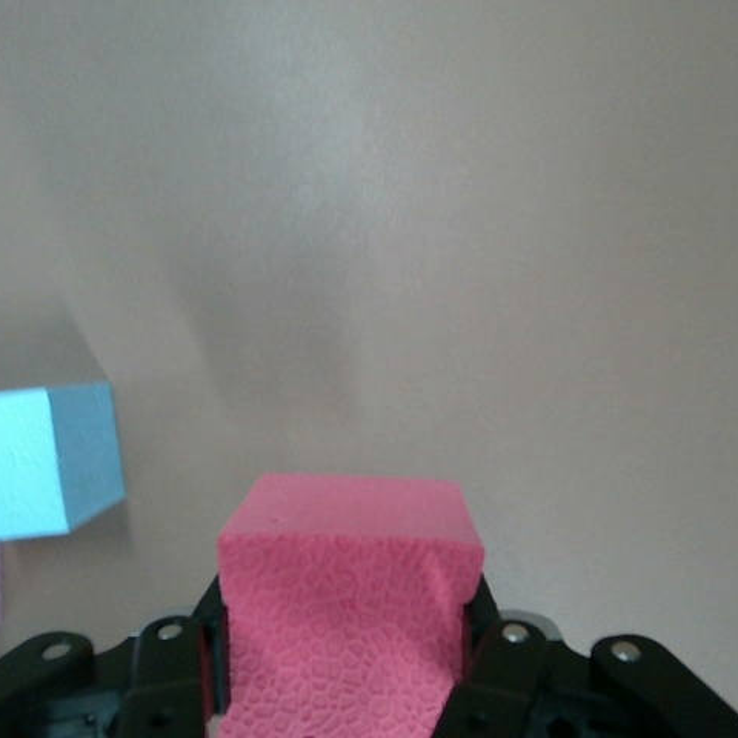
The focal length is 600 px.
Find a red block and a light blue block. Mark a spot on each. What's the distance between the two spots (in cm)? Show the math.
Red block: pixel (348, 601), depth: about 12.7 cm
Light blue block: pixel (9, 463), depth: about 24.2 cm
Gap across the image: about 14.8 cm
Depth gap = 24.2 - 12.7 = 11.5 cm
Straight-line distance = sqrt(gap across the image^2 + depth gap^2) = sqrt(14.8^2 + 11.5^2) = 18.7 cm
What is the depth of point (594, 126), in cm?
30.4
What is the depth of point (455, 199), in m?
0.303
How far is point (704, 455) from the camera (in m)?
0.317
